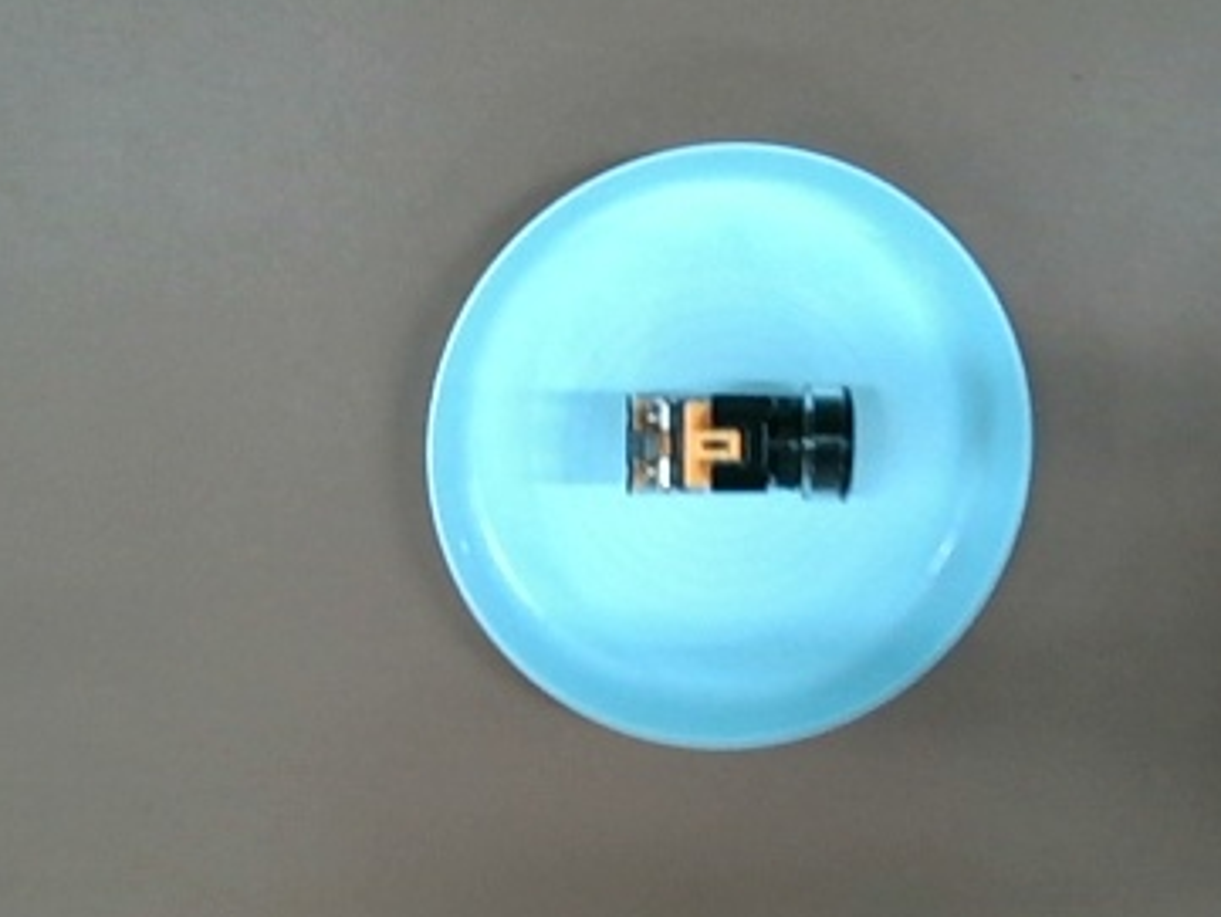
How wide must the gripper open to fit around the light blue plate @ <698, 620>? around 18.6 centimeters
